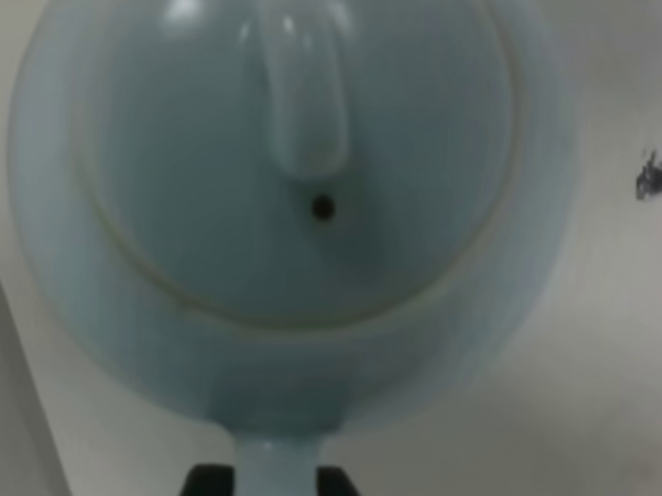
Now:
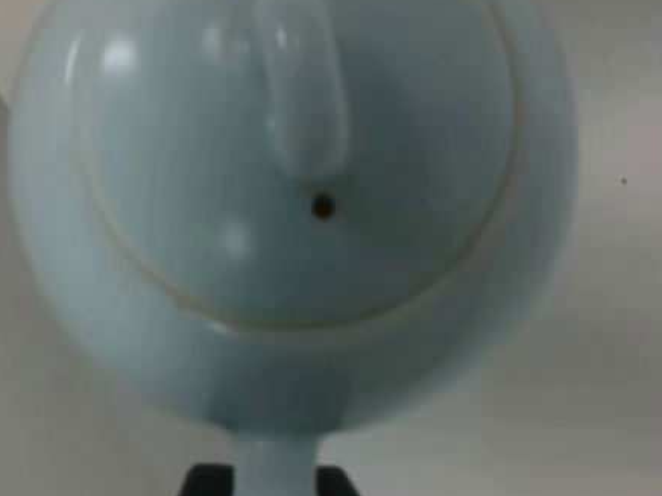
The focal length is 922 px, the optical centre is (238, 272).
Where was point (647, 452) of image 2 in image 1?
out of view
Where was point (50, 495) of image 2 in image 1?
out of view
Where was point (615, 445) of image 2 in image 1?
out of view
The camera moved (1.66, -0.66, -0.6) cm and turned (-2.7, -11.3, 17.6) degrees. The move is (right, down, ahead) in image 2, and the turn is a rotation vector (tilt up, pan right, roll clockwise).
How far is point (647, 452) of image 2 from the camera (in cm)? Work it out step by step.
Match in image 1: out of view, so can't triangulate
Depth ≈ 22.2 cm
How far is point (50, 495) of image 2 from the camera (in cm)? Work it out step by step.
Match in image 1: out of view, so can't triangulate
Depth ≈ 38.3 cm
